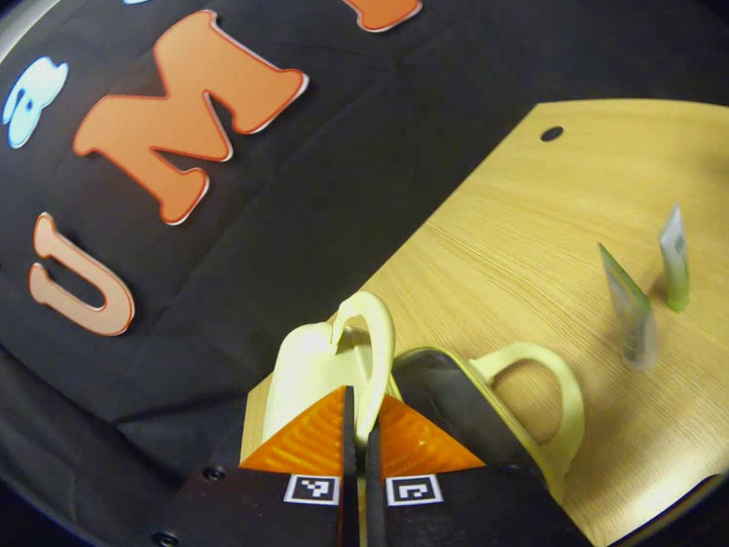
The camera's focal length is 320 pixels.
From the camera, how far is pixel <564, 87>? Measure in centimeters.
47.6 centimeters
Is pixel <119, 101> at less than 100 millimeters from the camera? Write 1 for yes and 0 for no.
0
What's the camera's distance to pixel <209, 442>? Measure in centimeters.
65.5 centimeters
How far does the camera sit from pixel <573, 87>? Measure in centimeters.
47.1 centimeters
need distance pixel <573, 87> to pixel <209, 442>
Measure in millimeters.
1369 millimeters
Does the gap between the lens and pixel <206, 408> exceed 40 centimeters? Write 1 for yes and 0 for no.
1
